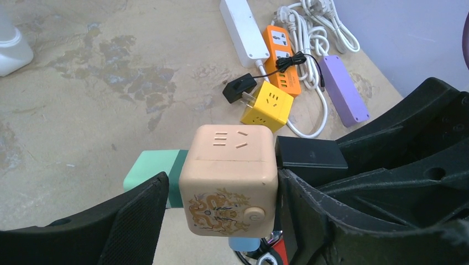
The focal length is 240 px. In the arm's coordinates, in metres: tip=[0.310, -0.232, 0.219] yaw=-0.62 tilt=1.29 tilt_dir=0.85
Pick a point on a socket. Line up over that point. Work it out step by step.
Socket: pixel (232, 149)
Where the gripper would land: (225, 173)
Error right in the image ≈ -0.001 m
Error up in the image ≈ 0.009 m
Image right, in the arm's axes = (cos(yaw), sin(yaw)) = (cos(-0.62), sin(-0.62)) = (0.814, -0.581)
Image up, in the arm's axes = (-sin(yaw), cos(yaw)) = (0.581, 0.814)
Move = error right × image right + error up × image up = -0.001 × (0.814, -0.581) + 0.009 × (0.581, 0.814) = (0.004, 0.008) m
New position = tip + move = (0.310, -0.232) + (0.004, 0.008) = (0.314, -0.224) m
Length of the move = √(0.004² + 0.008²) = 0.009 m
Already lined up (within 0.02 m)? 0.009 < 0.02, so yes
